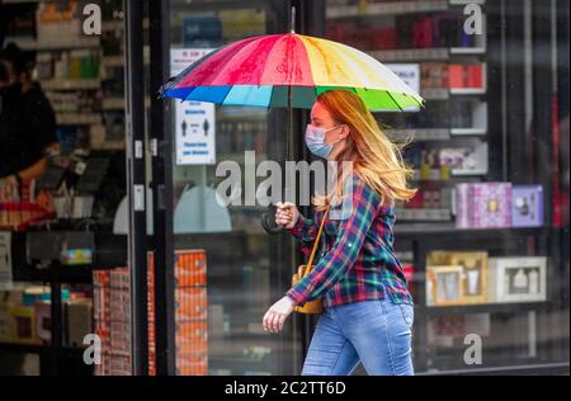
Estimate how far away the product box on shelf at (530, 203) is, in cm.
1482.0
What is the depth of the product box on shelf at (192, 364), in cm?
1377.3
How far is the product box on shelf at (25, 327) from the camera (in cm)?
1535.9
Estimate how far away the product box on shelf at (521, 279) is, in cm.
1491.4
